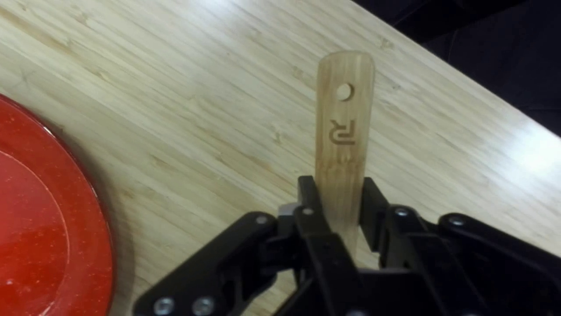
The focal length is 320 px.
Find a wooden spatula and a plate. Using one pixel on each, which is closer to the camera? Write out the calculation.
Wooden spatula: at (345, 70), depth ~ 14.2 cm
Plate: at (55, 237), depth ~ 25.4 cm
Comparison: 14.2 < 25.4
Closer: wooden spatula
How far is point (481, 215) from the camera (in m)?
0.246
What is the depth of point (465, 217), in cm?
12.1
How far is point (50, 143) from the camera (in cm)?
22.8
